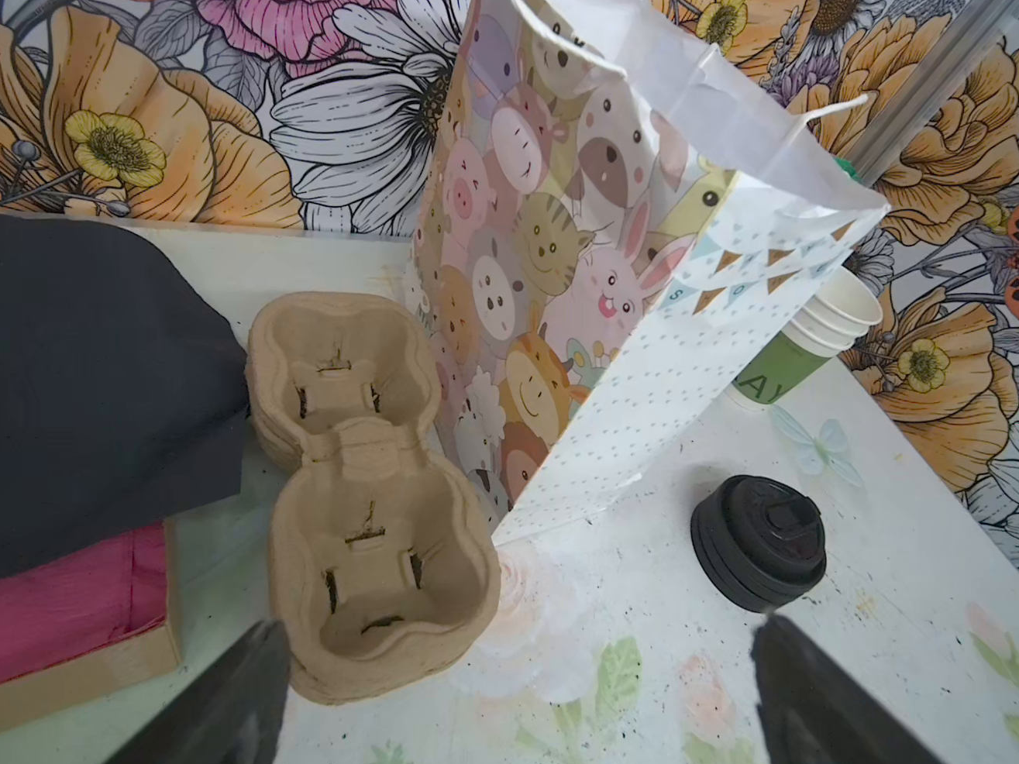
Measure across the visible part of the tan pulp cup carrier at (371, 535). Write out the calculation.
Real size ≈ 21.2 cm
Edges: (311, 293), (409, 682)
Apparent size = sqrt((409 - 311)^2 + (682 - 293)^2) = 401 px
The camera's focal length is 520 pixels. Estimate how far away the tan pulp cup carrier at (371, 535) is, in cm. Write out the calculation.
Depth = focal length * real size / apparent size = 520 * 21.2 / 401 = 27.5 cm
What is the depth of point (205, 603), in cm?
27.5
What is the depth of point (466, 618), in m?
0.249
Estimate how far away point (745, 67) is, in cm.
56.0
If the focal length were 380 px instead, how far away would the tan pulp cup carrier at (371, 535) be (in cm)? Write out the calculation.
Depth = focal length * real size / apparent size = 380 * 21.2 / 401 = 20.1 cm
